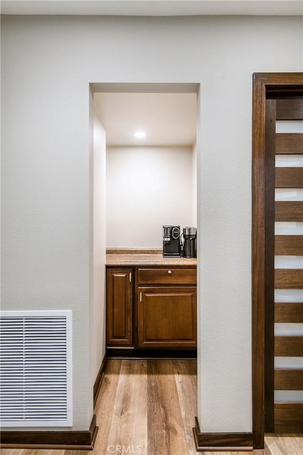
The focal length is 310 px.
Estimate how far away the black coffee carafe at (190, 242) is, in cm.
359.8
